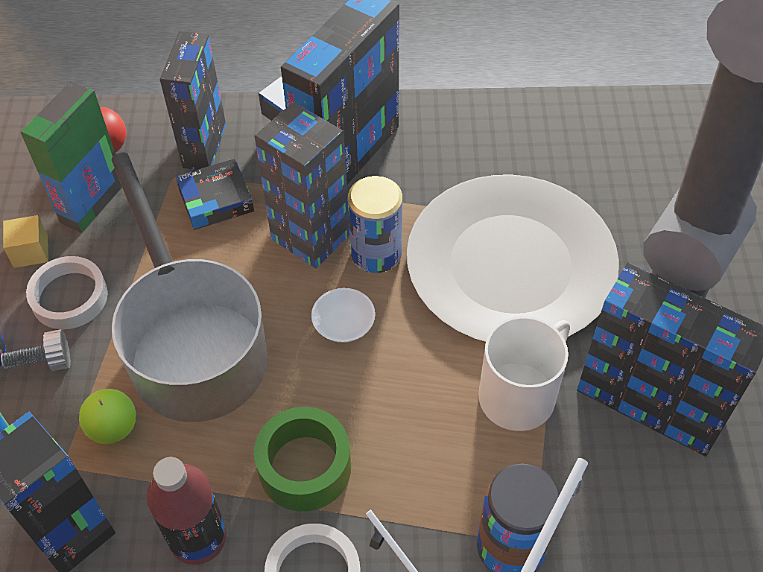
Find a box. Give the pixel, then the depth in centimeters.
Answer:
(49, 495), 98.3 centimeters

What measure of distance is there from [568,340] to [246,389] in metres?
0.396

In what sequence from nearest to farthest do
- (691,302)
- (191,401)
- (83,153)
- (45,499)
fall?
(45,499) < (691,302) < (191,401) < (83,153)

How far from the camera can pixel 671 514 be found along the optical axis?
113.6 centimetres

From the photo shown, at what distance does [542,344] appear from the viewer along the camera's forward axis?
1.187 meters

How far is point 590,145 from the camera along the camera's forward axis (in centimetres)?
144.2

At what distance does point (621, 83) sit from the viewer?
250.9cm

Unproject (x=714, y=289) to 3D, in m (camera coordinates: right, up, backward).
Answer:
(0.423, -0.004, -1.304)

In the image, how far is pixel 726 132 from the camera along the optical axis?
3.097 ft

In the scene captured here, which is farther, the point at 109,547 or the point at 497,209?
the point at 497,209

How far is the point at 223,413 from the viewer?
1.205 metres

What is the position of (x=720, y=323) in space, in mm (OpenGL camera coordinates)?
(344, -38, -1044)

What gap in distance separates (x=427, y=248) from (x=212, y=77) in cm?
36.9

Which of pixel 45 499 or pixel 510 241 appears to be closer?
pixel 45 499

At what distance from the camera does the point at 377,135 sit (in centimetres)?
141.3

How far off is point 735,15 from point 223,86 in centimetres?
183.5

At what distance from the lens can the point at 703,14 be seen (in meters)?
2.645

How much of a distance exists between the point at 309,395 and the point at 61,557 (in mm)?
328
